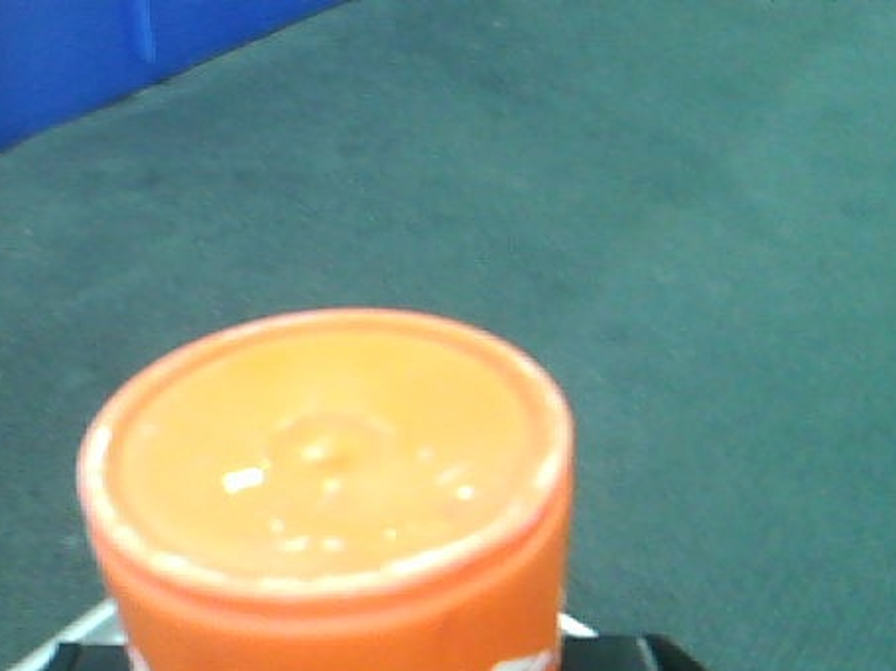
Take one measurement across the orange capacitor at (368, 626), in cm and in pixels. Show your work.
Physical span ≈ 3.6 cm
Edges: (123, 626), (558, 626)
Span in pixels = 558 − 123 = 435 px
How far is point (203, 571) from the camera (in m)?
0.073
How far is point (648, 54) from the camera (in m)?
0.519
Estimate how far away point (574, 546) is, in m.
0.260
